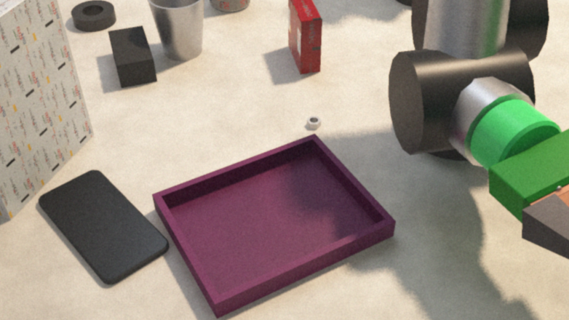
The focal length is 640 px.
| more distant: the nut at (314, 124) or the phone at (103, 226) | nut |
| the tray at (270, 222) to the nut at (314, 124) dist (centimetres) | 17 |
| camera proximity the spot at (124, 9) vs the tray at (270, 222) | tray at (270, 222) |
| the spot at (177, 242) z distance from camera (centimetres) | 65 |
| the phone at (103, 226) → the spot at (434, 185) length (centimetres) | 37 |
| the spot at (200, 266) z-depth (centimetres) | 61 |
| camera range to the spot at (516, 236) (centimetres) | 67 |
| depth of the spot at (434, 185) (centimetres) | 73 |
